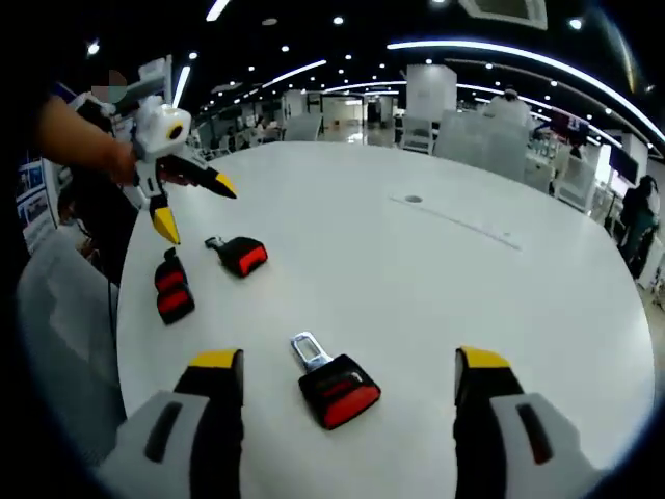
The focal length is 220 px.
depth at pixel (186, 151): 24 cm.
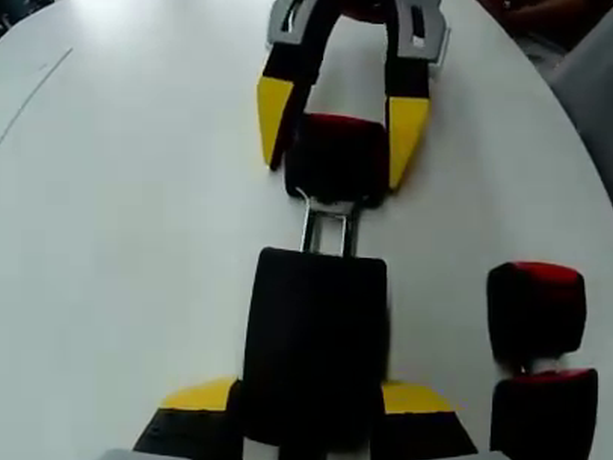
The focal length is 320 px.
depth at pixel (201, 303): 14 cm.
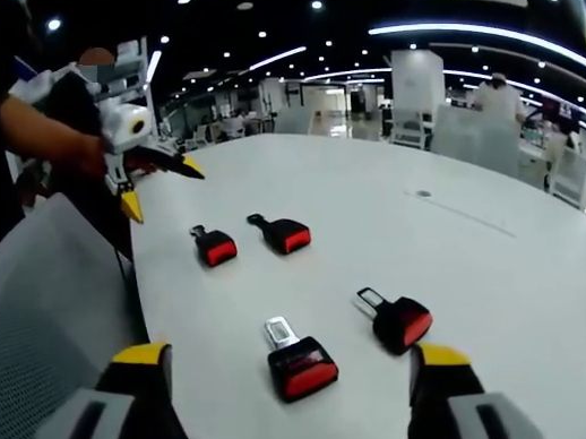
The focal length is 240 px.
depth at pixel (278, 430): 13 cm.
